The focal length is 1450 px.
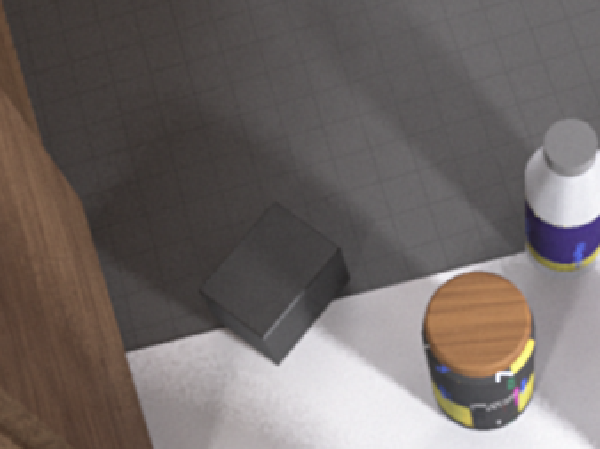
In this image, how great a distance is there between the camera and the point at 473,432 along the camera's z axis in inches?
35.16

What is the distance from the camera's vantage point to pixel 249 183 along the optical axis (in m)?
0.985

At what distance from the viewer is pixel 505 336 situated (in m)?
0.784

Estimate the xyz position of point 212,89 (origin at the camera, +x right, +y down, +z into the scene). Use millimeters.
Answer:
(-60, -93, 1018)

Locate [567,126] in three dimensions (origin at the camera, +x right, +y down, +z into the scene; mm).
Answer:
(149, -55, 803)

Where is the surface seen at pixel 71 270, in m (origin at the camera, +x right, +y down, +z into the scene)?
(-0.133, 0.027, 0.859)

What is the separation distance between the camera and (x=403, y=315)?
930 mm

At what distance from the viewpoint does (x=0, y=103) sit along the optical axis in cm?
83.0

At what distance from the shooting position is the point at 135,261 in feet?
3.199

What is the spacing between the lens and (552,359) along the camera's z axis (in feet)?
2.966

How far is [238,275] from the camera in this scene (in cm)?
89.7

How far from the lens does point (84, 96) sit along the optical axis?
1.030 m
